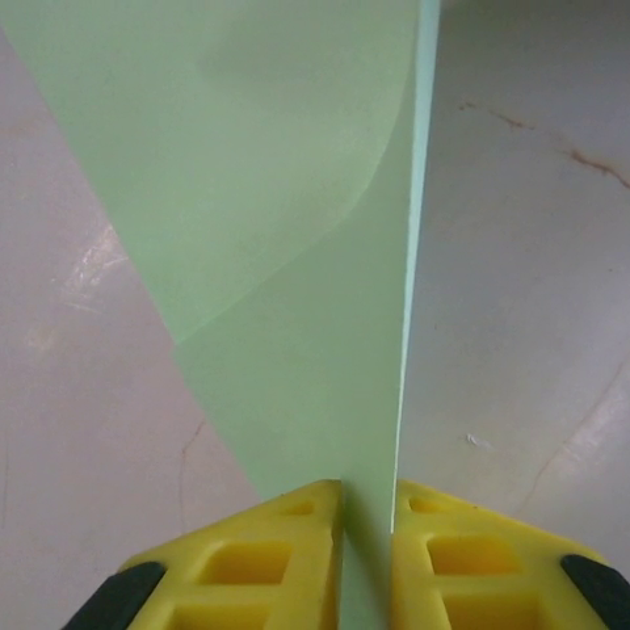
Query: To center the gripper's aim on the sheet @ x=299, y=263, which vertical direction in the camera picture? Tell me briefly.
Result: The gripper should go up.
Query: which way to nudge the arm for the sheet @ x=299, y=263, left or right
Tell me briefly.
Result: The answer is left.
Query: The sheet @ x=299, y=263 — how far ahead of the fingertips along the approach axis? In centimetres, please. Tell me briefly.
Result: About 3.3 centimetres along the axis.
